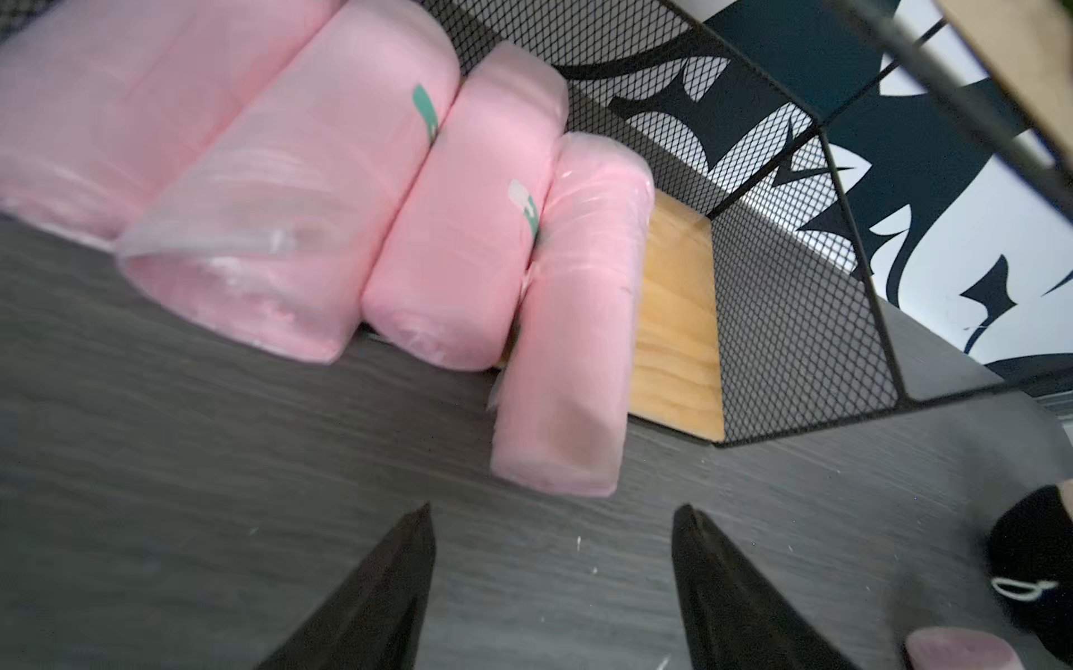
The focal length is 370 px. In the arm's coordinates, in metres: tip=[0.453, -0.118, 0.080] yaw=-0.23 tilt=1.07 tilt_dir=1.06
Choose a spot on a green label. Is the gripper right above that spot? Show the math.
Green label: pixel (422, 101)
Going straight down, the gripper lands at: (475, 540)
Error right in the image ≈ -0.054 m
Error up in the image ≈ 0.136 m
Image right, in the arm's axes = (cos(yaw), sin(yaw)) = (cos(-0.23), sin(-0.23)) = (0.974, -0.228)
Image up, in the arm's axes = (-sin(yaw), cos(yaw)) = (0.228, 0.974)
Move = error right × image right + error up × image up = -0.054 × (0.974, -0.228) + 0.136 × (0.228, 0.974) = (-0.022, 0.145) m
Goal = tip + move = (0.453, -0.118) + (-0.022, 0.145) = (0.431, 0.027) m
Length of the move = √((-0.022)² + 0.145²) = 0.147 m
Lined up (within 0.02 m)? 0.147 ≥ 0.02, so no
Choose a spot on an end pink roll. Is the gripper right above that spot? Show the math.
End pink roll: pixel (564, 389)
Going straight down, the gripper lands at: (475, 540)
Error right in the image ≈ 0.009 m
Error up in the image ≈ 0.040 m
Image right, in the arm's axes = (cos(yaw), sin(yaw)) = (cos(-0.23), sin(-0.23)) = (0.974, -0.228)
Image up, in the arm's axes = (-sin(yaw), cos(yaw)) = (0.228, 0.974)
Move = error right × image right + error up × image up = 0.009 × (0.974, -0.228) + 0.040 × (0.228, 0.974) = (0.018, 0.037) m
Goal = tip + move = (0.453, -0.118) + (0.018, 0.037) = (0.471, -0.081) m
Length of the move = √(0.018² + 0.037²) = 0.041 m
Lined up (within 0.02 m)? 0.041 ≥ 0.02, so no
